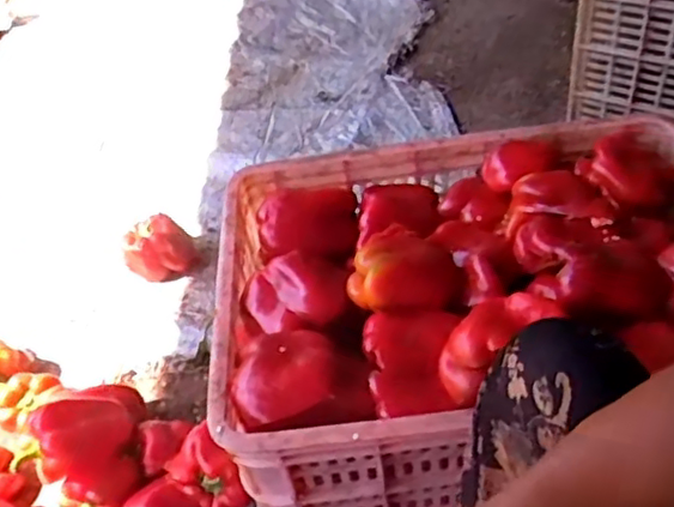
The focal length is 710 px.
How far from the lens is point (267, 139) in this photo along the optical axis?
1.347m

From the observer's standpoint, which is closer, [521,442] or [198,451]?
[521,442]

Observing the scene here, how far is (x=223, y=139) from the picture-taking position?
136.2 cm

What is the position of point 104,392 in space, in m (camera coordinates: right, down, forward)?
(-0.275, 0.164, 0.856)

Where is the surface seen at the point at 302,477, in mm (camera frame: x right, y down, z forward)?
(-31, 202, 645)

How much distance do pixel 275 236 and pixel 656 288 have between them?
0.376 m

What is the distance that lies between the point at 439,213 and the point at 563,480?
1.465 feet

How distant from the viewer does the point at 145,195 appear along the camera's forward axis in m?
1.310

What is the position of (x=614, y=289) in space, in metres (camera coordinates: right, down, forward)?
(0.247, 0.032, 0.618)

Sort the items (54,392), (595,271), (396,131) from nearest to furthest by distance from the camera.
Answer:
(595,271) < (54,392) < (396,131)

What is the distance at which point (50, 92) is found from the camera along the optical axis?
5.044 ft

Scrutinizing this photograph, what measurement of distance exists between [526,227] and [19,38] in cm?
149.8

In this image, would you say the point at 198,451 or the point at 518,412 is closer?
the point at 518,412

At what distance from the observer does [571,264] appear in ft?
2.043

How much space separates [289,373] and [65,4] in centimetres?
150.4

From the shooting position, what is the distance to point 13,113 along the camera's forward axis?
59.29 inches

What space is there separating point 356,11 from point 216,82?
40.1 cm

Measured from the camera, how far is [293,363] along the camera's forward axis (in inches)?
23.87

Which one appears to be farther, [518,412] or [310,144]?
[310,144]

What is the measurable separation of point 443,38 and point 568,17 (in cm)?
28.3

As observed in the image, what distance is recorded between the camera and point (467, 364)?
0.575m

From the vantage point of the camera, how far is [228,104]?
144.0 centimetres

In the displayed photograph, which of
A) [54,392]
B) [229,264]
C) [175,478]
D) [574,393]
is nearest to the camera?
[574,393]
